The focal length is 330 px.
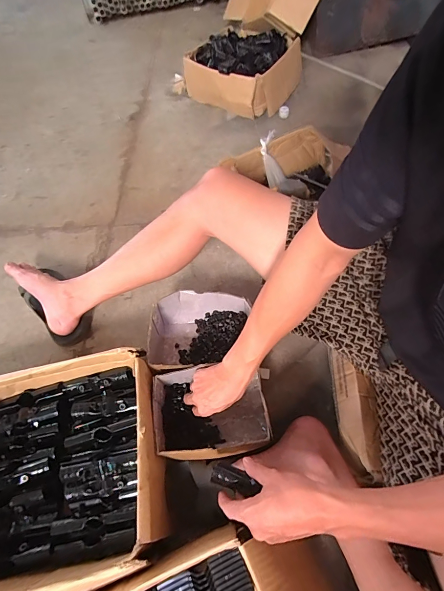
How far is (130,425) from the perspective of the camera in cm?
56.5

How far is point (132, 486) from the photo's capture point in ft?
1.76

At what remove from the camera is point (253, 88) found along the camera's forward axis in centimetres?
106.6

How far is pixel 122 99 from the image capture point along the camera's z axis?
4.031ft

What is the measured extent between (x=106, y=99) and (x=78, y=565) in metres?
1.37

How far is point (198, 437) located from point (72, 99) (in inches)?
52.74

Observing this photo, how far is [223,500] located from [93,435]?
25.5cm

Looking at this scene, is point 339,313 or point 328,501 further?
point 339,313

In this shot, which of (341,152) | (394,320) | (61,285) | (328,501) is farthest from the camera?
(341,152)

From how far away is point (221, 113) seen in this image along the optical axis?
3.824ft

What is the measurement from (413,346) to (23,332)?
79.0cm

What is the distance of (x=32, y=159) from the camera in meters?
1.09

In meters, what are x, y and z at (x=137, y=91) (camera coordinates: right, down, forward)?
(-0.317, -0.763, 1.240)

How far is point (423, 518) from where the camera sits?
0.32m

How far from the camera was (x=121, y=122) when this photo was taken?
45.95 inches

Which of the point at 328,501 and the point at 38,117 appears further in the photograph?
the point at 38,117

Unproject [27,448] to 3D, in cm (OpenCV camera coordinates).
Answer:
(-34.0, 26.8, 57.9)

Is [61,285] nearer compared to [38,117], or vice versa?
[61,285]

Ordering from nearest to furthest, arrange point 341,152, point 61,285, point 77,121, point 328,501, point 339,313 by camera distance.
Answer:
point 328,501 < point 339,313 < point 61,285 < point 341,152 < point 77,121

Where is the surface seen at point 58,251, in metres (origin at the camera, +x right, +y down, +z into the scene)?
(-0.437, -0.117, 0.888)

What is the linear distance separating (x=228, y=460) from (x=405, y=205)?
463 millimetres

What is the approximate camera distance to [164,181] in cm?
99.7

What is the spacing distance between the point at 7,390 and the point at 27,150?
87.1 cm
